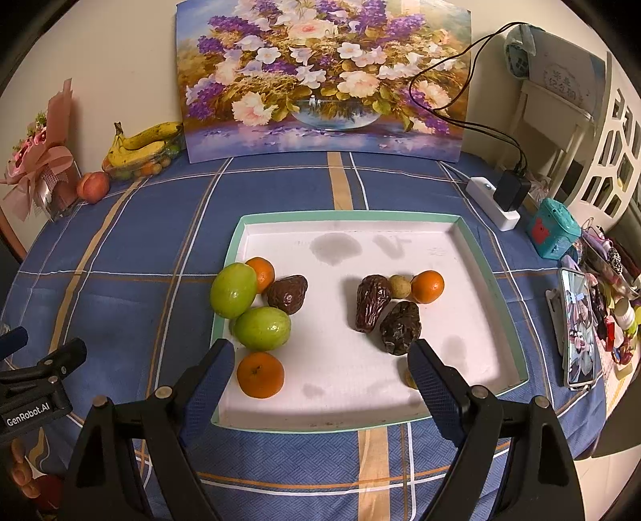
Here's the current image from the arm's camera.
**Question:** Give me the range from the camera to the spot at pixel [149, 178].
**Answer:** Maybe 40.9 centimeters.

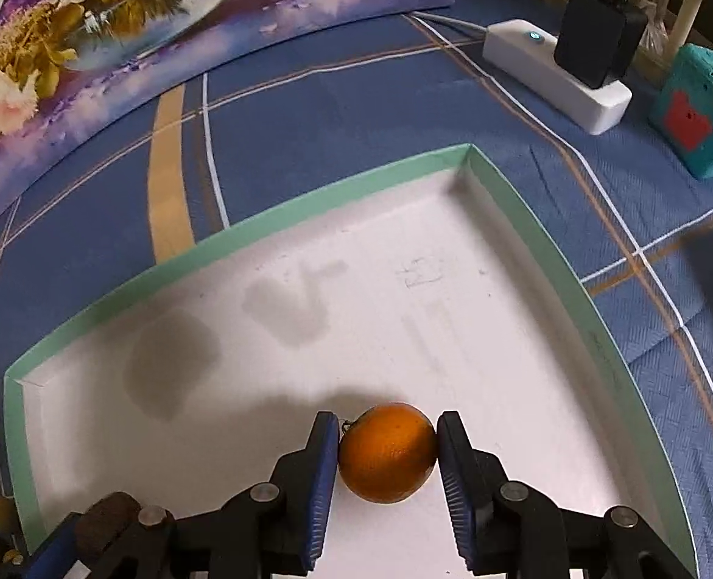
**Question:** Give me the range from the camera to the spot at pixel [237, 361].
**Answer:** Maybe 15.9 centimeters.

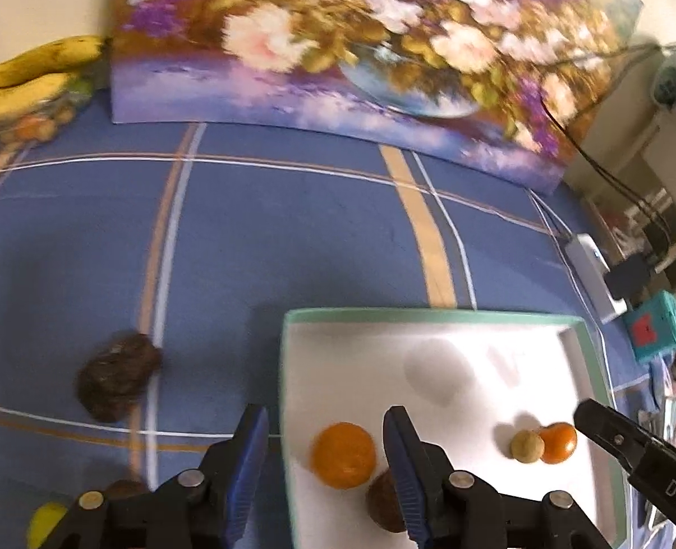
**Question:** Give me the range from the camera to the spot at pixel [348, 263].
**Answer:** Maybe 25.2 centimeters.

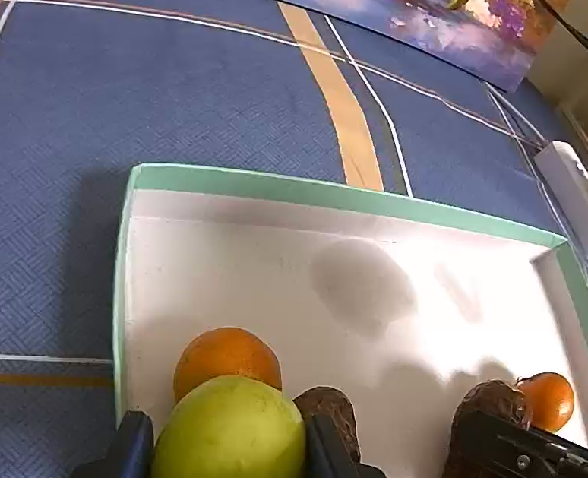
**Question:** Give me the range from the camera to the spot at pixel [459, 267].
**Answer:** Maybe 25.8 centimeters.

